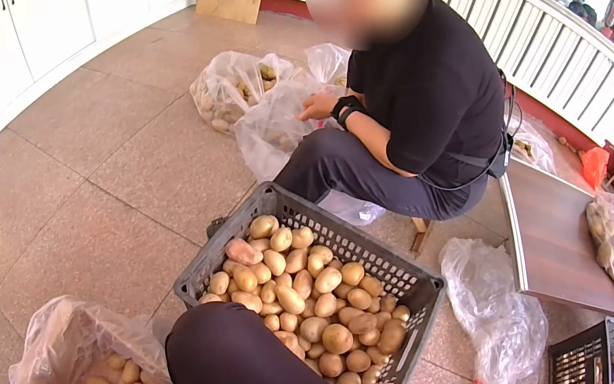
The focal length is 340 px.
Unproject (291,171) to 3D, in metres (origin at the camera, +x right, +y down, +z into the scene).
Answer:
(-0.033, -0.045, 0.732)

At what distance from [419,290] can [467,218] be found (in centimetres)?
56.3

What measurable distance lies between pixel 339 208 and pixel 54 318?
839 mm

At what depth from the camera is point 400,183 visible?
0.739 m

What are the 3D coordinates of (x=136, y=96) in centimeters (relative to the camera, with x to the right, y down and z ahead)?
(-78.4, -47.0, 137.7)

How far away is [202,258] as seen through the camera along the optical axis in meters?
0.634

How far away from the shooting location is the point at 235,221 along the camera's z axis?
709mm

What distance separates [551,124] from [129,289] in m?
2.319

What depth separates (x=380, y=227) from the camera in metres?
1.079

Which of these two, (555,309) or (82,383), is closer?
(82,383)

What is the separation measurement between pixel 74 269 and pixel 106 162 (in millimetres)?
456

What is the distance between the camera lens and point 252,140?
1.045 m

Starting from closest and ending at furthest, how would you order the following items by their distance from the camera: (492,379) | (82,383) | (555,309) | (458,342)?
(82,383) → (492,379) → (458,342) → (555,309)

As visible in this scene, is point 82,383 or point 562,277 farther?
point 562,277

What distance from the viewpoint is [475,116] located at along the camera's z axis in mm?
585

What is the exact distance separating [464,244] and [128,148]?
1260 mm

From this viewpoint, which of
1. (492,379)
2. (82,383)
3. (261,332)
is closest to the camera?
(261,332)

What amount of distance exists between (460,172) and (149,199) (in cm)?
93.6

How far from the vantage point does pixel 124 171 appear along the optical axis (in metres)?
1.101

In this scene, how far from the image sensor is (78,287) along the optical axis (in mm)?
788

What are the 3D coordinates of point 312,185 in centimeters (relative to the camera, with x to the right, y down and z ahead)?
(1.2, -1.5, 72.5)

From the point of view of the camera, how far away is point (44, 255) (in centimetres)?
84.0

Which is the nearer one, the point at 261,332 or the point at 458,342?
the point at 261,332
